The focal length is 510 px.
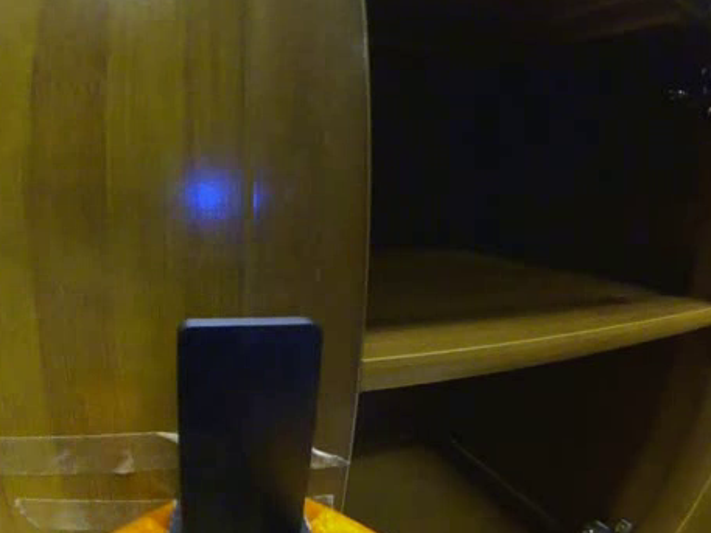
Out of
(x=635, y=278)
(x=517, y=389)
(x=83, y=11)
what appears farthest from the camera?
(x=517, y=389)

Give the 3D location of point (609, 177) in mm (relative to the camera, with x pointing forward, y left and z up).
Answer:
(332, -192, 74)

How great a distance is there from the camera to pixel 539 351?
0.590 feet

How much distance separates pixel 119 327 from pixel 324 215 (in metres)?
0.065

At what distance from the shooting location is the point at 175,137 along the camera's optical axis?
0.117 meters

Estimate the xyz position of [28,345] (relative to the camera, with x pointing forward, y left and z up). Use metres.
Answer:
(0.110, 0.086, -0.024)

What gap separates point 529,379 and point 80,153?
423 millimetres

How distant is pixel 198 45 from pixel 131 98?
24mm

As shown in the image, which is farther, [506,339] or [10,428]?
[506,339]

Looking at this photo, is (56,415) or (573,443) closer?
(56,415)

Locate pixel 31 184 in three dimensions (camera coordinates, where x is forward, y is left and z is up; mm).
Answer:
(105, 80, 25)

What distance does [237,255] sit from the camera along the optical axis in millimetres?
128

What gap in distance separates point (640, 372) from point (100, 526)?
1.136ft

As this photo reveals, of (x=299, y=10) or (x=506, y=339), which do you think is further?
(x=506, y=339)

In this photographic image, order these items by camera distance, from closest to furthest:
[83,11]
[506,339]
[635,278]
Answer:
[83,11]
[506,339]
[635,278]

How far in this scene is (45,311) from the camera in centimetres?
11.1

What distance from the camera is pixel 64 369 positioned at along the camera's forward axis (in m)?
0.115

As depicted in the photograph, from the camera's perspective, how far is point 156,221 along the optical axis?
0.119 meters

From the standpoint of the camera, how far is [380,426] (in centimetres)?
56.4

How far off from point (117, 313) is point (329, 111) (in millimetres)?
84

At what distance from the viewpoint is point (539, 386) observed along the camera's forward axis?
417mm

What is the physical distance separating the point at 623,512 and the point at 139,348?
375 millimetres

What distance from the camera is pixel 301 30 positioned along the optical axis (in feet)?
0.408
